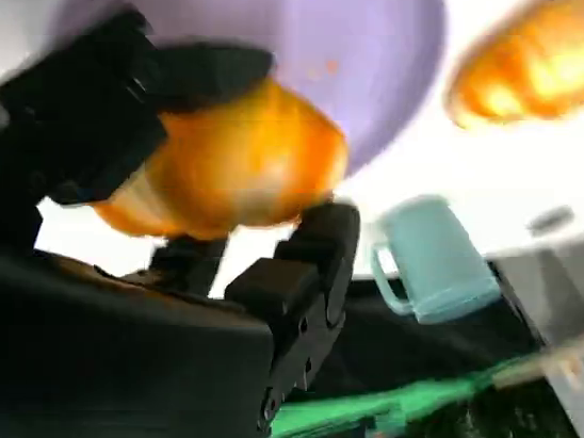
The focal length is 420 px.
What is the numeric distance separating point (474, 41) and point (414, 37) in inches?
2.28

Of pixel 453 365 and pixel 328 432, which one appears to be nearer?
pixel 453 365

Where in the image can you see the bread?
[229, 163]

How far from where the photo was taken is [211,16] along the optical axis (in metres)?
0.194

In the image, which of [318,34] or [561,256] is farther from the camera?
[561,256]

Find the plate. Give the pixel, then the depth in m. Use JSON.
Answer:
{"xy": [292, 31], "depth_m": 0.212}

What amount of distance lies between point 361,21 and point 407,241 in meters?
0.225

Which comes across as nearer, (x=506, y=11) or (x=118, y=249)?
(x=506, y=11)

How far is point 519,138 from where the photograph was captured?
35.7cm

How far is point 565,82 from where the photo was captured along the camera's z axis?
241 millimetres

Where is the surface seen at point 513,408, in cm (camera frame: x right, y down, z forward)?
(167.5, 144.3, 315.0)

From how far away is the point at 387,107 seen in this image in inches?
10.13

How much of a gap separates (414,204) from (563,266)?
1476mm

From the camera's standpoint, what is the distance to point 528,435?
3033 millimetres

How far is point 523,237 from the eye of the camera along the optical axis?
22.42 inches

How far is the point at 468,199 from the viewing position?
429 millimetres

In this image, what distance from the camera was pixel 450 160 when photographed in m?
0.358

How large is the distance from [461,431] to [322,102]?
370.9cm

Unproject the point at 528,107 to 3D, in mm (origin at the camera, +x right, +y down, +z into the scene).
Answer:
(143, -68, 257)
